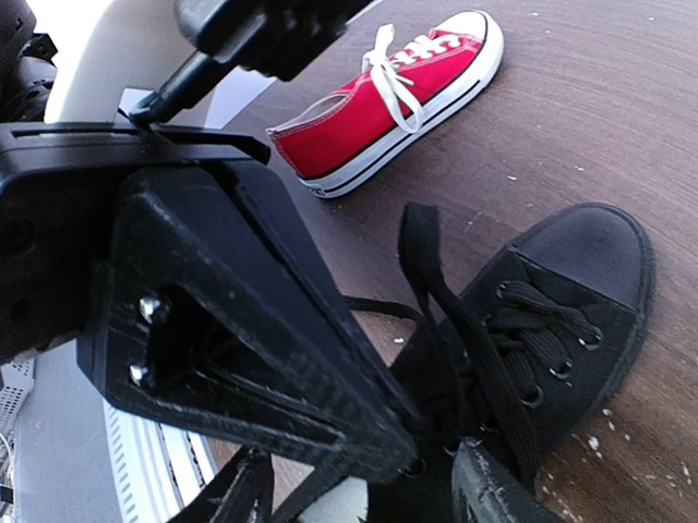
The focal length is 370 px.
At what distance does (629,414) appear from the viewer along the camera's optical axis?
0.413 feet

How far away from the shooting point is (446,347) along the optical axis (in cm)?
13.5

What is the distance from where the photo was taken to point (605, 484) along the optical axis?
0.115 metres

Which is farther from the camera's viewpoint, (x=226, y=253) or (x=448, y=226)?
(x=448, y=226)

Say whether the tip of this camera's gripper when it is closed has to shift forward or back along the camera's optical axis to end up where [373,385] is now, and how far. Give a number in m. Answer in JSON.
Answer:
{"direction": "back", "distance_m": 0.018}

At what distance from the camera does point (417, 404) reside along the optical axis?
0.433 ft

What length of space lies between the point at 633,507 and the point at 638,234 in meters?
0.122

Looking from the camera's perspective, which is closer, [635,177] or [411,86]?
[635,177]

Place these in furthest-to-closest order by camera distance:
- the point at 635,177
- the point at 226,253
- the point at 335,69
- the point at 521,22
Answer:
the point at 335,69 > the point at 521,22 > the point at 635,177 > the point at 226,253

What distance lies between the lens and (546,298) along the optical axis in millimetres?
133

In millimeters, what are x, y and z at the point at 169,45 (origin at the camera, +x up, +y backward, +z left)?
(53, -73, 46)

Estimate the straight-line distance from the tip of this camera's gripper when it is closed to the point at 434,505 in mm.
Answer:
40

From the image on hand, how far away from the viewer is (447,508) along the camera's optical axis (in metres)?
0.102

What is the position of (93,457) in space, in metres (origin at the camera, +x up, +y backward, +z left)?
(-0.207, -0.281, 0.274)

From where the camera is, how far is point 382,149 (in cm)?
28.8

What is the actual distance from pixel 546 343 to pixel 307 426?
9.4 cm

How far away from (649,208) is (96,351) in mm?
258

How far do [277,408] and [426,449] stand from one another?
0.064m

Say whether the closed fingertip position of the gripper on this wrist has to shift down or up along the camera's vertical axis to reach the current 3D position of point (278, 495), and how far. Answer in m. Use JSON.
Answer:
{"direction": "down", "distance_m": 0.087}

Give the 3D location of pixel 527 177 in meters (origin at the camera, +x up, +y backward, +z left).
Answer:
(0.055, -0.225, -0.115)

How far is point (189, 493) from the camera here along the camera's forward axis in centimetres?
21.5

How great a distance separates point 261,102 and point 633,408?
0.591m

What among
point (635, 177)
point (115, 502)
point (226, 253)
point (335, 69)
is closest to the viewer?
point (226, 253)

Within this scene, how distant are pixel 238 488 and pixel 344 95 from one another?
27.8cm

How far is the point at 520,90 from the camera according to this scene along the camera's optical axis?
0.893 feet

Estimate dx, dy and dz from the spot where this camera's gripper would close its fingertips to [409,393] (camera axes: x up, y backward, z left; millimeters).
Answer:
(2, -45, -20)
